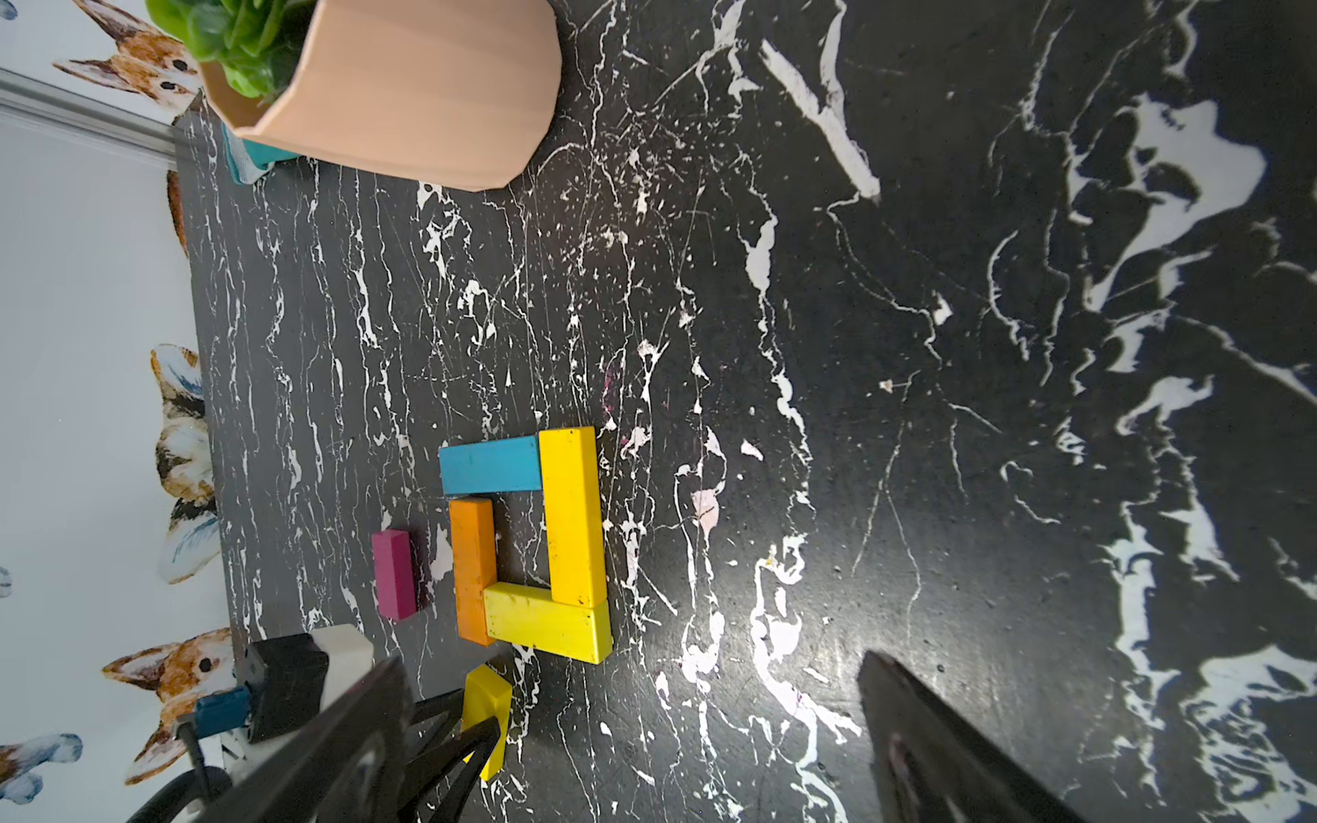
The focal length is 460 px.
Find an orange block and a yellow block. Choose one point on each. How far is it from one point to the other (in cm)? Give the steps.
Orange block: pixel (468, 509), depth ≈ 29.7 cm
Yellow block: pixel (528, 618), depth ≈ 27.2 cm
Gap in the image plane ≈ 7.1 cm
Depth gap = 29.7 - 27.2 = 2.5 cm
Total distance = √(gap in the image plane² + depth gap²) = √(7.1² + 2.5²) = 7.5 cm
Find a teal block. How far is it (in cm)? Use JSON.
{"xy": [491, 467], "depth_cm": 28.2}
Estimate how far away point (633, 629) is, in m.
0.25
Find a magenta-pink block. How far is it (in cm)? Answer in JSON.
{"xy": [395, 578], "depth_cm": 34.7}
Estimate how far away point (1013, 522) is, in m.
0.16
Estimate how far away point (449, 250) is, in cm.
31.2
